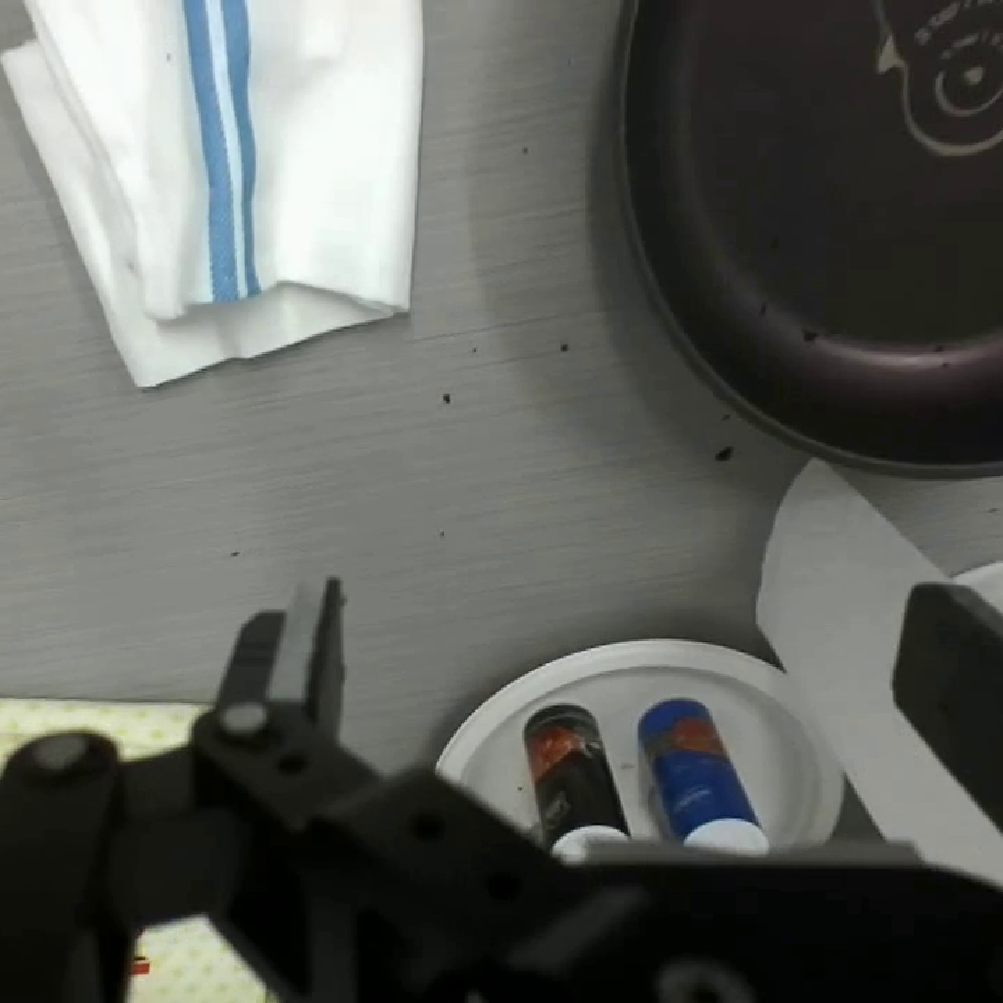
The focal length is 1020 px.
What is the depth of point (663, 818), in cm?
52.4
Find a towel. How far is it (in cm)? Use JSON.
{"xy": [222, 113], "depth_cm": 37.5}
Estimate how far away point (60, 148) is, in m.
0.408
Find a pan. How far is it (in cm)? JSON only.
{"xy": [971, 192], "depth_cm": 41.8}
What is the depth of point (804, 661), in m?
0.455
